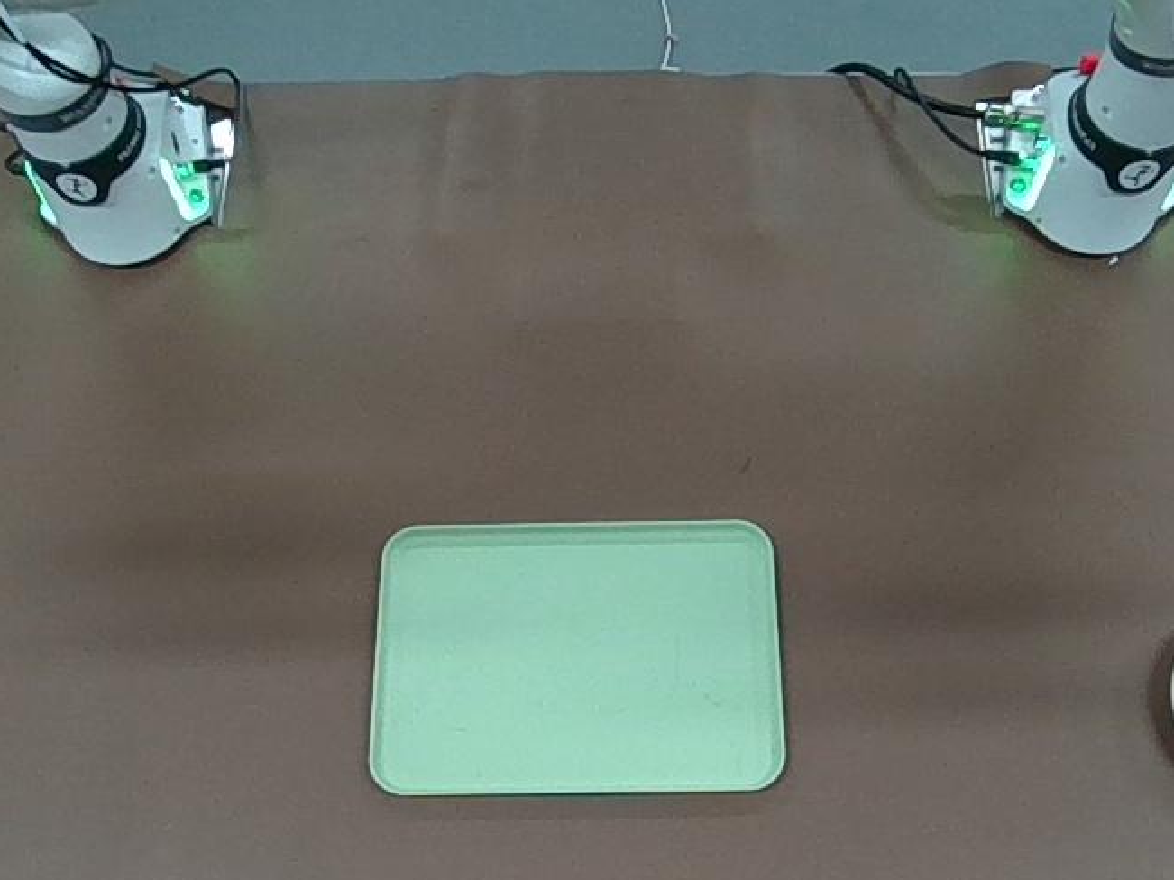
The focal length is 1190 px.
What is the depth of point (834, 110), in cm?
136.5
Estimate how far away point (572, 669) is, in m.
1.131
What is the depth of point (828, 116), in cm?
136.2
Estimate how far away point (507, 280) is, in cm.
128.0
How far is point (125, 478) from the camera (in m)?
1.216
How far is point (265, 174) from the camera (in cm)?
134.9
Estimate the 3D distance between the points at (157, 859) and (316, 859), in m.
0.145
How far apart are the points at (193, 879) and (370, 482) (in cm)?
42.0
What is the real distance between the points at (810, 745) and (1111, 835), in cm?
27.8
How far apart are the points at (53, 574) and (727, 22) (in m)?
1.978
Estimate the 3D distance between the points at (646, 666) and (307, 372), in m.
0.485
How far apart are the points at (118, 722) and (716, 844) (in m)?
0.573
